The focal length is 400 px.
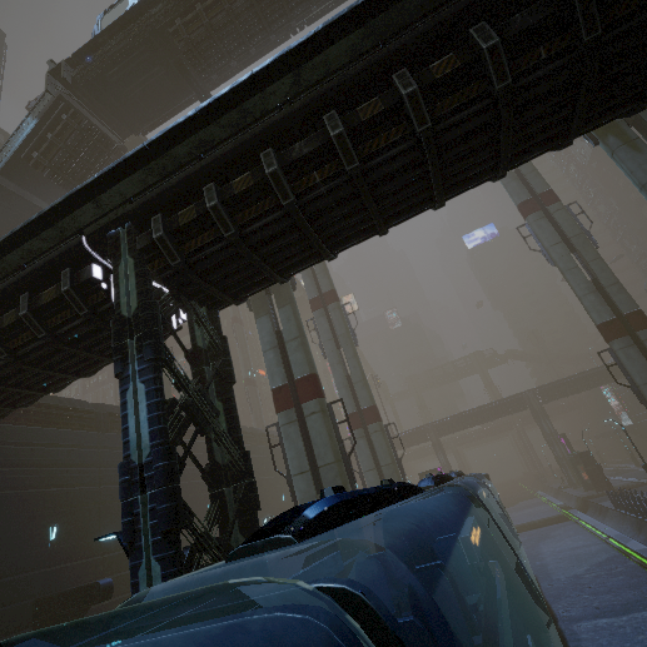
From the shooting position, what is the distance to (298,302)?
231 feet

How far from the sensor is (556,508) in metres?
46.4

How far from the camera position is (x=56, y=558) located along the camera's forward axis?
55.8 ft

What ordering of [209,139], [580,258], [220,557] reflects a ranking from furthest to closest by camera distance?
[580,258] > [209,139] > [220,557]

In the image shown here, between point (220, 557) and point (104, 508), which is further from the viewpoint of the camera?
point (104, 508)

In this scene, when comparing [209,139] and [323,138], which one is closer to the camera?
[323,138]

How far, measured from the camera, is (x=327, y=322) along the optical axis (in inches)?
1151

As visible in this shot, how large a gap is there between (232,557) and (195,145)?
24.9 ft

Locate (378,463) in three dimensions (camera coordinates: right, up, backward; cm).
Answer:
(325, -854, -2503)

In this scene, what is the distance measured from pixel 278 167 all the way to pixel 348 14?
2697 mm

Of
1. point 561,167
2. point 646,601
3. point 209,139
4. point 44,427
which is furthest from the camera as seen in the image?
point 561,167

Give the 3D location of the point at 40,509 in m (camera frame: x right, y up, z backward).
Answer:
(-12.54, -8.22, -17.05)

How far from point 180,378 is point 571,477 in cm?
5623

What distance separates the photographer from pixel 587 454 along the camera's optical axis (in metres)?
42.4

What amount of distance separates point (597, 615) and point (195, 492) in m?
21.7

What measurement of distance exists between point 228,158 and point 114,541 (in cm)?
2077

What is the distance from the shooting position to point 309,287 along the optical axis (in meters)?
30.7

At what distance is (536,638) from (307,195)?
364 inches

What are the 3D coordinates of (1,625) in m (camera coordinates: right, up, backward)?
(-11.85, -11.06, -14.18)

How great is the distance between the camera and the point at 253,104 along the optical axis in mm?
7518

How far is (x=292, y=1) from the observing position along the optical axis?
789 inches

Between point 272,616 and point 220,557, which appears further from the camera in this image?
point 220,557

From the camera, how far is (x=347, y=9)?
6536 millimetres
